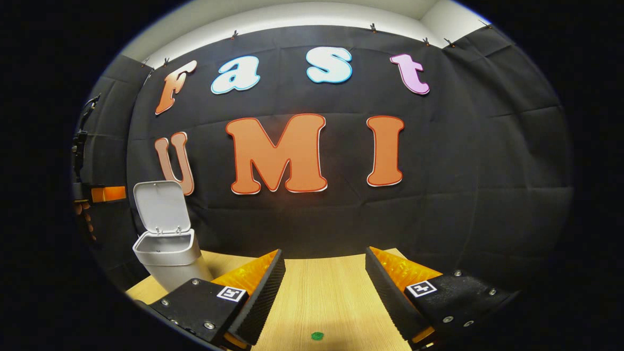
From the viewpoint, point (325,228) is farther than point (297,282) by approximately 0.136 m.
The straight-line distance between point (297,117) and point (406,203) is 0.591 m.
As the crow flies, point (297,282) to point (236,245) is 0.309 m.
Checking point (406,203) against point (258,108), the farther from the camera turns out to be point (406,203).
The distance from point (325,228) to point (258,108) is 0.573 m.
